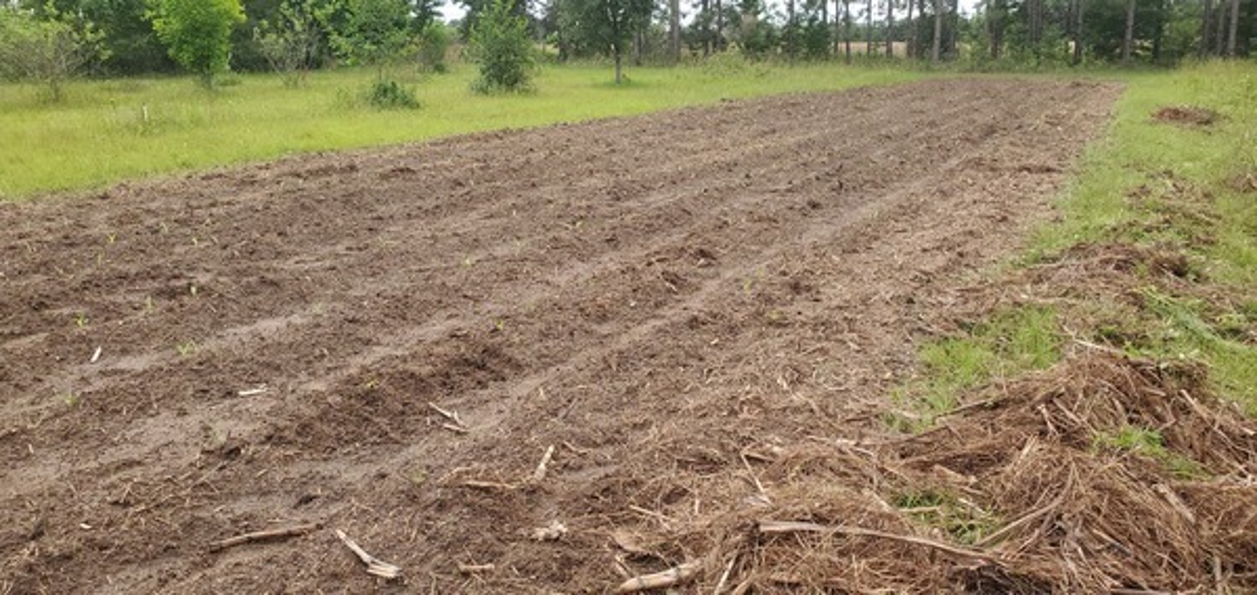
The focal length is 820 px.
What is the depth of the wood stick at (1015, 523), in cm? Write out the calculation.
Opposite edges: (977, 546), (1064, 499)
True size ≈ 38.1 cm
Size in the image = √((1064 − 977)² + (546 − 499)²) = 99 px
Distance from the camera = focal length × true size ÷ size in the image = 820 × 38.1 ÷ 99 = 315.6 cm
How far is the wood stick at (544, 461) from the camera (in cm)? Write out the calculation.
Opposite edges: (554, 445), (532, 484)
True size ≈ 21.6 cm
Size in the image = √((554 − 532)² + (484 − 445)²) = 45 px
Distance from the camera = focal length × true size ÷ size in the image = 820 × 21.6 ÷ 45 = 393.6 cm
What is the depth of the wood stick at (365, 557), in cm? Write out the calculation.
Opposite edges: (334, 532), (401, 575)
True size ≈ 31.5 cm
Size in the image = √((401 − 334)² + (575 − 532)²) = 80 px
Distance from the camera = focal length × true size ÷ size in the image = 820 × 31.5 ÷ 80 = 322.9 cm
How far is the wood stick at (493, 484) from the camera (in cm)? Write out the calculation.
Opposite edges: (460, 482), (517, 488)
True size ≈ 26.4 cm
Size in the image = √((517 − 460)² + (488 − 482)²) = 57 px
Distance from the camera = focal length × true size ÷ size in the image = 820 × 26.4 ÷ 57 = 379.8 cm
